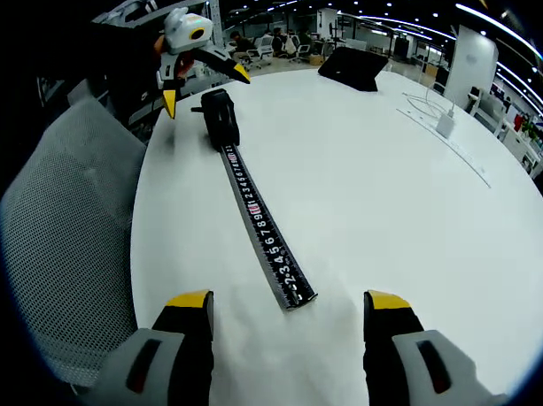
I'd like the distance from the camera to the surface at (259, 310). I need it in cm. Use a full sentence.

From the viewpoint of this photo, the surface at (259, 310) is 13.6 cm away.

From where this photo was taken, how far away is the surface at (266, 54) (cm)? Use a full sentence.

The surface at (266, 54) is at a depth of 362.0 cm.

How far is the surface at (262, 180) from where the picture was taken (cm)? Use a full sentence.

The z-distance from the camera to the surface at (262, 180) is 22.6 cm.

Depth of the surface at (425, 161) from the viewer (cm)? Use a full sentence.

Along the camera's viewing axis, the surface at (425, 161) is 22.5 cm out.

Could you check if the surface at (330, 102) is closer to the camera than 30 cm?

No.

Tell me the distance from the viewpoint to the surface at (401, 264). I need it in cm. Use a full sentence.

The distance between the lens and the surface at (401, 264) is 14.0 cm.

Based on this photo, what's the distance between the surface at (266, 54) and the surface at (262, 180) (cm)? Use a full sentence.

The distance from the surface at (266, 54) to the surface at (262, 180) is 502.0 cm.

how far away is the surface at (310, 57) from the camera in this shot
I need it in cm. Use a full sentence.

From the lens, the surface at (310, 57) is about 358.3 cm away.

